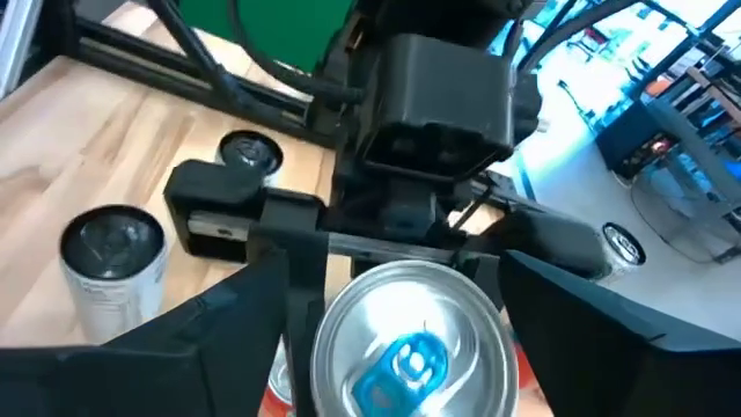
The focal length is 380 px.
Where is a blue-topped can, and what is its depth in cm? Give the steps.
Location: (412, 357)
Opposite edges: (316, 338), (510, 338)
Size in pixels = 510 - 316 = 194 px
Real size ~ 5.0 cm
Depth = focal length * real size / size in pixels = 380 * 5.0 / 194 = 9.8 cm
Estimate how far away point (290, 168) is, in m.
0.542
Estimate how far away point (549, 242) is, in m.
0.154
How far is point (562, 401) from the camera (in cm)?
7.9
